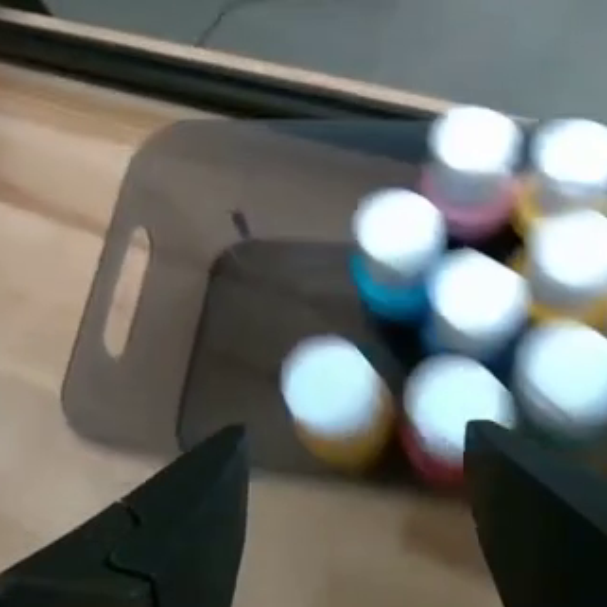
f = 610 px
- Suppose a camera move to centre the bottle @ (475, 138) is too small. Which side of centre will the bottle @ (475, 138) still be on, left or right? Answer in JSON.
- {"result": "right"}
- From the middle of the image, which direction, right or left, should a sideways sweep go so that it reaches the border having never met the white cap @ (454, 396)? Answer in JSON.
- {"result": "left"}
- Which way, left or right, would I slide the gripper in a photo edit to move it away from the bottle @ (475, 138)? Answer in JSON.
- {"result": "left"}
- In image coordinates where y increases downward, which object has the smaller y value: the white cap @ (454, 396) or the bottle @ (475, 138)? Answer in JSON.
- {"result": "the bottle"}
